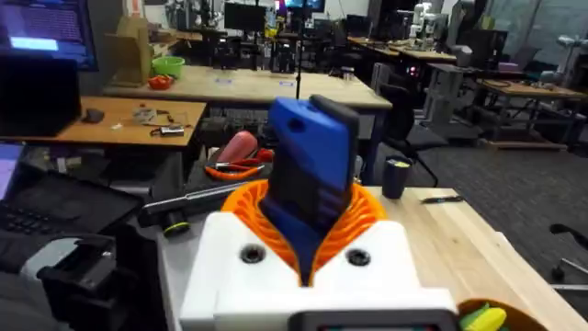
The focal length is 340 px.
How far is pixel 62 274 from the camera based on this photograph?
32.0 cm

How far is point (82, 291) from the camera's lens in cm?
30.7

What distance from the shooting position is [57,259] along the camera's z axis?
0.343 m

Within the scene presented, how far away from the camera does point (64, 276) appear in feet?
1.047

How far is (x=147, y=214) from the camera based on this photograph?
24.9 centimetres
